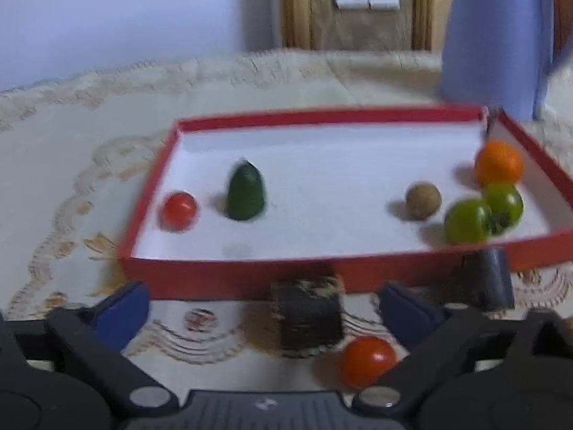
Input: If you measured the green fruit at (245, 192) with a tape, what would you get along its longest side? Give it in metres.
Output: about 0.04m
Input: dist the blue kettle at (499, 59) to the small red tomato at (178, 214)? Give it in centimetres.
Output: about 39cm
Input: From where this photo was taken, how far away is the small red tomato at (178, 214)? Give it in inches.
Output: about 10in
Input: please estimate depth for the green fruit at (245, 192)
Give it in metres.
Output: about 0.27m
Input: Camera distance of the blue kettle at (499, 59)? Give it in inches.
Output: about 15in
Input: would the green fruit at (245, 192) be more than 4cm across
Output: nope
